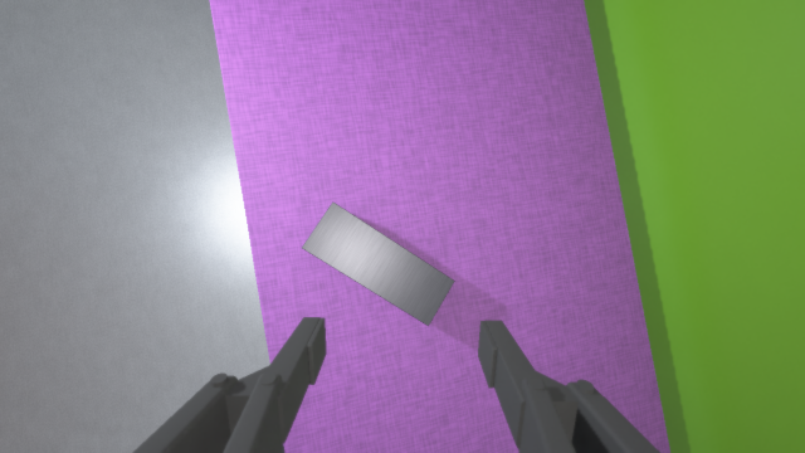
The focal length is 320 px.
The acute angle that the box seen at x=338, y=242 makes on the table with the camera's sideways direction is 32 degrees.
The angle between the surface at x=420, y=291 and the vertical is 90 degrees.
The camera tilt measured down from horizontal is 78 degrees.
